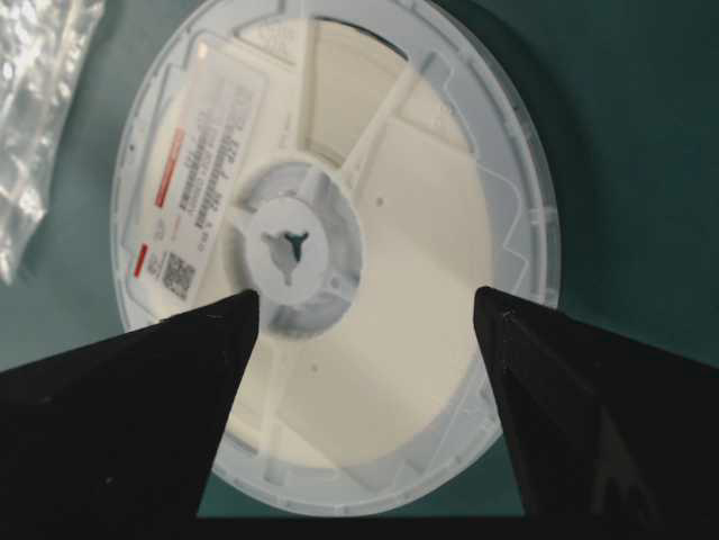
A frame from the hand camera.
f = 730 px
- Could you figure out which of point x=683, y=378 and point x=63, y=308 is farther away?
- Point x=63, y=308
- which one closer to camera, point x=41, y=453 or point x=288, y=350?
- Point x=41, y=453
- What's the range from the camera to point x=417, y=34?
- Around 20.9 centimeters
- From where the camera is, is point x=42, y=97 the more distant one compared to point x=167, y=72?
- Yes
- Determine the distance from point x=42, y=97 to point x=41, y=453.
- Around 27.1 centimeters
